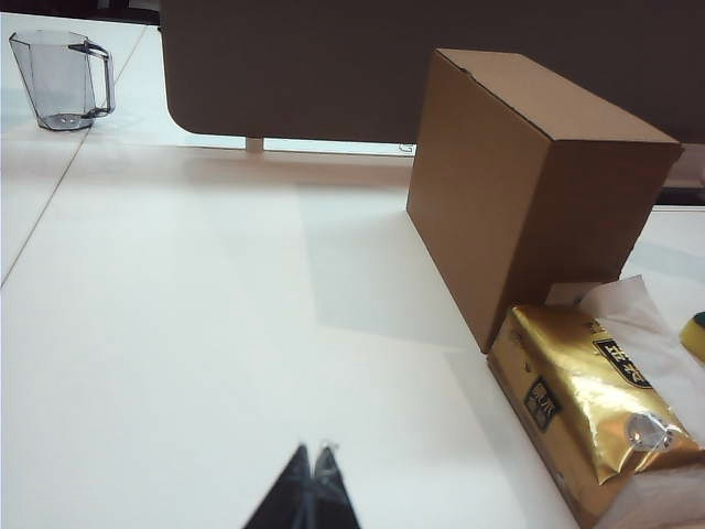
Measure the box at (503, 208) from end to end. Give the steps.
True size ≈ 20.2 cm
Opposite edges: (457, 302), (568, 80)
Apparent size = √((568 − 457)² + (302 − 80)²) = 248 px
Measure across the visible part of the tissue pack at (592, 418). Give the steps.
True size ≈ 7.6 cm
Opposite edges: (538, 450), (651, 385)
Apparent size = √((651 − 538)² + (450 − 385)²) = 130 px
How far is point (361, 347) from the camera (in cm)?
37.5
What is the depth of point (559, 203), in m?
0.32
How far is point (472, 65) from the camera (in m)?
0.43
